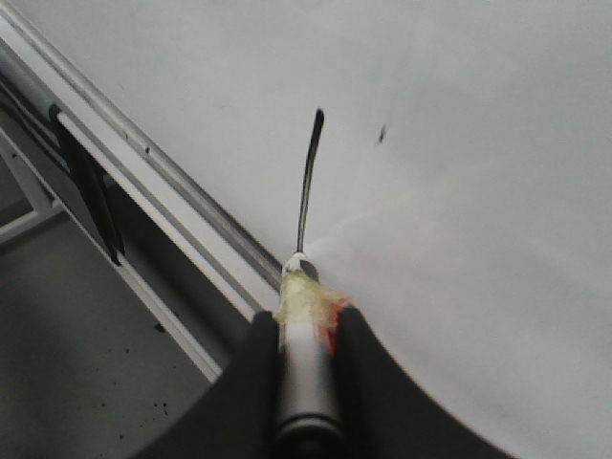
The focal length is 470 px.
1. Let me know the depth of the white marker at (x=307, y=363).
9.3 cm
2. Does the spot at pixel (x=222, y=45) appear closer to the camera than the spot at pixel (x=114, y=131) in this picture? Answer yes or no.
Yes
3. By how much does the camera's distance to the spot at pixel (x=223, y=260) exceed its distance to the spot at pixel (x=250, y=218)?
5.3 cm
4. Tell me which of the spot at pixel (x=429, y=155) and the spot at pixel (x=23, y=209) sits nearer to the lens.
The spot at pixel (x=429, y=155)
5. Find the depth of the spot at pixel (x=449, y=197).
13.4 cm
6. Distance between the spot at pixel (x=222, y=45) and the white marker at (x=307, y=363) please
12.8 cm
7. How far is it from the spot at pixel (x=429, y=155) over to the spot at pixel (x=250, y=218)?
12.7 cm
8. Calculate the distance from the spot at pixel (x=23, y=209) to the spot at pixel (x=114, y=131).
98.0 cm
